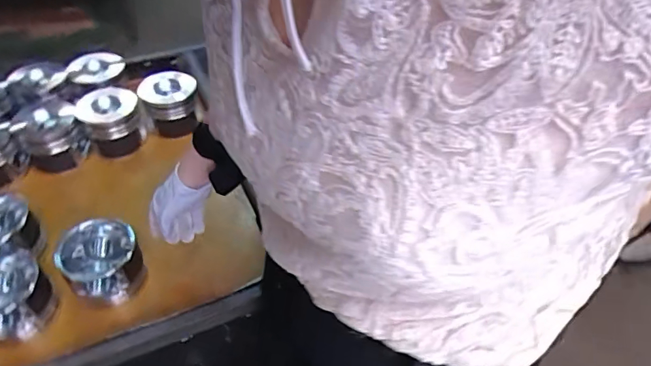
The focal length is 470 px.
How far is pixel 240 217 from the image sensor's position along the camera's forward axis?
88.7 centimetres

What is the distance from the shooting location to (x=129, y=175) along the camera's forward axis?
39.70 inches

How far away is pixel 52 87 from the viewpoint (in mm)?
974

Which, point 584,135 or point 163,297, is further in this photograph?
point 163,297

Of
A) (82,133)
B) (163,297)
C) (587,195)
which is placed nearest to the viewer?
(587,195)

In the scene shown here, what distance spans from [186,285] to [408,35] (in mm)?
700

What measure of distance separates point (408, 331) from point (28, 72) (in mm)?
986

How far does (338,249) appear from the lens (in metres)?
0.27

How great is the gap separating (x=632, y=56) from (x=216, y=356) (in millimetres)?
859

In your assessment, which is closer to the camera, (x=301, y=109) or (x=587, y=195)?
(x=587, y=195)

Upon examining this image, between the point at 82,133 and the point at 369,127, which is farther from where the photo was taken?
the point at 82,133

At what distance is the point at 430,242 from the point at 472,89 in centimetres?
7.5

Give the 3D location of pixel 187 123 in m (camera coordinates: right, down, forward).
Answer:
(-0.316, -0.137, 1.067)

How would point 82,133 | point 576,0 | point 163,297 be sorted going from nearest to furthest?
point 576,0, point 163,297, point 82,133

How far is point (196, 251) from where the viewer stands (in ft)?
2.68

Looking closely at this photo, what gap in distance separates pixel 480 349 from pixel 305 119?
0.692ft

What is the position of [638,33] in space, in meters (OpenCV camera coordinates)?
(0.101, -0.048, 0.150)

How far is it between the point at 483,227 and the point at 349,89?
3.49 inches

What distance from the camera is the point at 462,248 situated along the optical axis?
21.8cm

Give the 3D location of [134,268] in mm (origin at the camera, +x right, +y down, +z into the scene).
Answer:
(-300, 135, 732)

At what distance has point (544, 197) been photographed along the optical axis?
7.75 inches

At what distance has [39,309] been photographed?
0.68 m

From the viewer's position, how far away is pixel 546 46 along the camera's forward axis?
165mm
